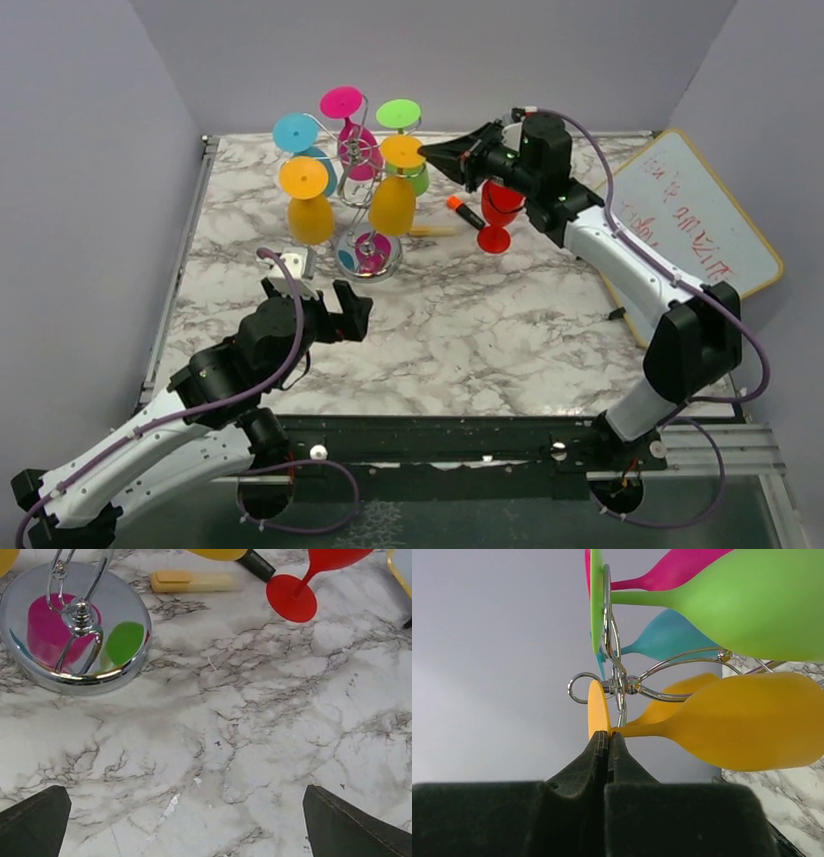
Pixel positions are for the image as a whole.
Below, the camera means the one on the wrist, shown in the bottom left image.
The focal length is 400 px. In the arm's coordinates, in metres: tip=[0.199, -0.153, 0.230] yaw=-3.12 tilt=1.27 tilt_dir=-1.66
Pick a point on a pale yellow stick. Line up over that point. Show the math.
Pale yellow stick: pixel (196, 583)
Spot straight below the gripper: (114, 855)
Gap right in the picture ≈ 0.067 m
Gap up in the picture ≈ 0.306 m
Picture right, in the arm's axes = (cos(yaw), sin(yaw)) = (cos(-3.12), sin(-3.12)) = (-1.000, -0.022)
Picture up, in the arm's axes = (-sin(yaw), cos(yaw)) = (0.022, -1.000)
Move = gap right · picture right + gap up · picture up = 0.067 · (-1.000, -0.022) + 0.306 · (0.022, -1.000) = (-0.060, -0.307) m
Goal = tip + move = (0.199, -0.153) + (-0.060, -0.307) = (0.139, -0.460) m
Distance to move = √((-0.060)² + (-0.307)²) = 0.313 m
Lined up already (within 0.02 m)? 0.313 ≥ 0.02, so no
